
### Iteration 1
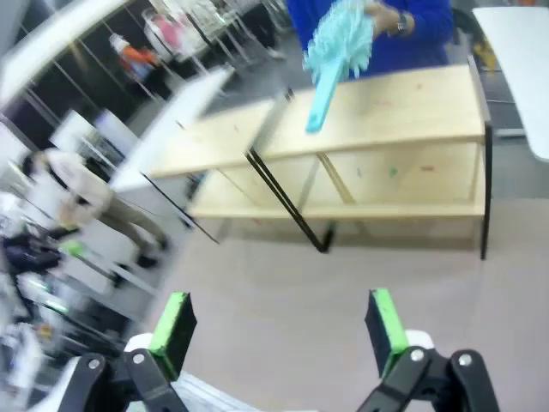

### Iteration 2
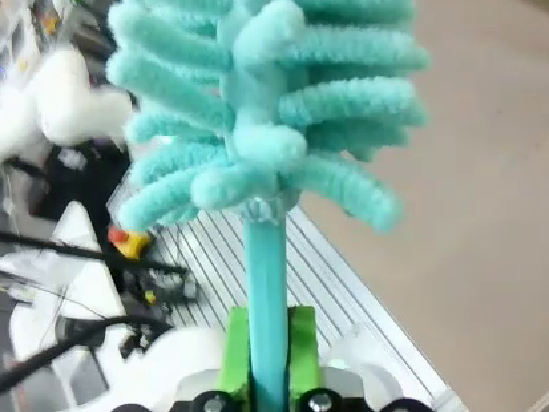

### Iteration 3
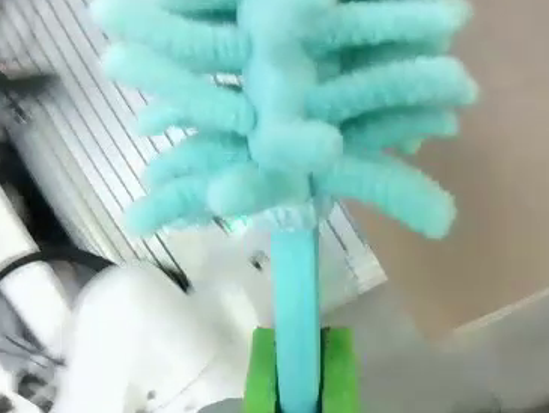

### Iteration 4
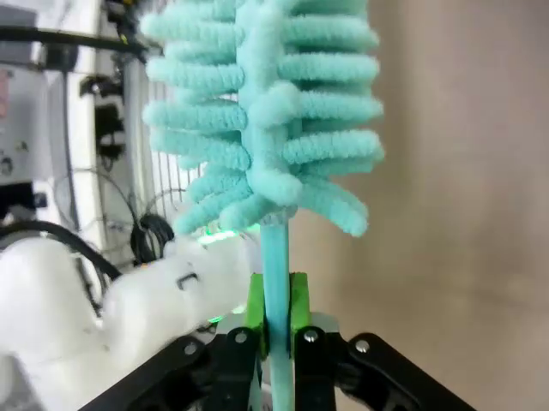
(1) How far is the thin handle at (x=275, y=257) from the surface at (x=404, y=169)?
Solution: 7.7 in.
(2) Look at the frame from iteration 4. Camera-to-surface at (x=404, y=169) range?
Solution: 10.2 in.
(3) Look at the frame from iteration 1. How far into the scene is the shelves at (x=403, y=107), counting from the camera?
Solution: 17.9 in.
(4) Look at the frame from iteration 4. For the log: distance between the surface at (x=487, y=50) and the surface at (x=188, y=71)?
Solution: 10.2 in.
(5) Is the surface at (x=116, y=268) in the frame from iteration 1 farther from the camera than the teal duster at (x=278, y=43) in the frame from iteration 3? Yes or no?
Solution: Yes.
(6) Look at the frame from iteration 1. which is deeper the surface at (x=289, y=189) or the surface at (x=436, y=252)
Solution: The surface at (x=289, y=189).
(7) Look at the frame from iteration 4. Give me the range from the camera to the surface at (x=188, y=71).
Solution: 3.4 in.
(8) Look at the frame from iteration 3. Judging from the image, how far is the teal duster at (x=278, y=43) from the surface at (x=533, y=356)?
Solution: 64.8 in.
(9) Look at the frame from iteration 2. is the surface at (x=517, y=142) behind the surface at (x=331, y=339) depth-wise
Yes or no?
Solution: No.
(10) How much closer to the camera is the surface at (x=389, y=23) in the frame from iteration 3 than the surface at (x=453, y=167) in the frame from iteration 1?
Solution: 17.9 in.
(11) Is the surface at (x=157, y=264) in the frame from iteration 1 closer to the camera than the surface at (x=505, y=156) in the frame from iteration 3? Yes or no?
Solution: No.
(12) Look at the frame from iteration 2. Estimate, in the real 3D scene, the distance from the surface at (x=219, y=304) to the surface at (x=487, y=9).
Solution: 29.8 in.
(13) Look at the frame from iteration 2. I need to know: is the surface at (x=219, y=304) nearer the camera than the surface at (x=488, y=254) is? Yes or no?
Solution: No.
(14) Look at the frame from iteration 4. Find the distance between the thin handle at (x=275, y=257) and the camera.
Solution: 4.4 in.
